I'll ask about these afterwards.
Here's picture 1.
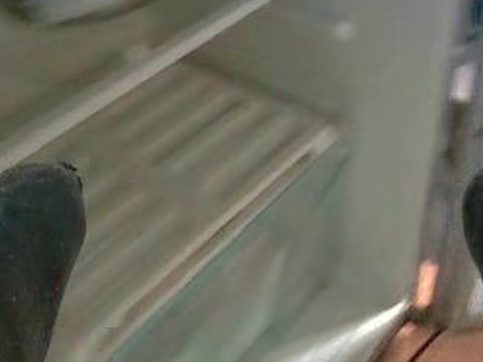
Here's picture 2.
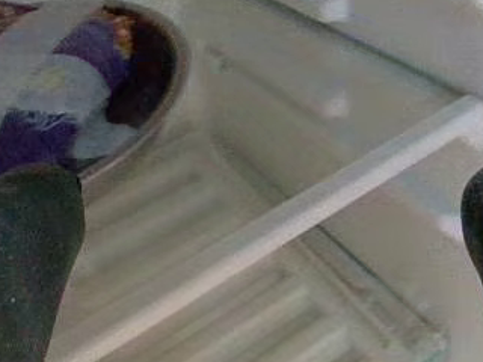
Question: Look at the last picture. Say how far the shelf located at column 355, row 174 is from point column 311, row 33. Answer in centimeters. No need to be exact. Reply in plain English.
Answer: Looks like 12 centimeters.

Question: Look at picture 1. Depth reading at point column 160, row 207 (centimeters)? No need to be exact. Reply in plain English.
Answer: That's 49 centimeters.

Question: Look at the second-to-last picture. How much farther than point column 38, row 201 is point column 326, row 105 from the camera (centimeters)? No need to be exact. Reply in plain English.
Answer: 51 centimeters behind.

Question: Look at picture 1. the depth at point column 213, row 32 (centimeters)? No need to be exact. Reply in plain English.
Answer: Estimated at 39 centimeters.

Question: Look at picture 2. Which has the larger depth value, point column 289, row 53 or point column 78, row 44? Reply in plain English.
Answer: Point column 289, row 53 is further.

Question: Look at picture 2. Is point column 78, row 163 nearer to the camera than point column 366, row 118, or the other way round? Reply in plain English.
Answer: That would be point column 78, row 163.

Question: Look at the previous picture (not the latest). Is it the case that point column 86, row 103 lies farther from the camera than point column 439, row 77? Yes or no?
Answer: no

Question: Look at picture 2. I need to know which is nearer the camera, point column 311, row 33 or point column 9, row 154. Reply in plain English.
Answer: I'd say point column 9, row 154.

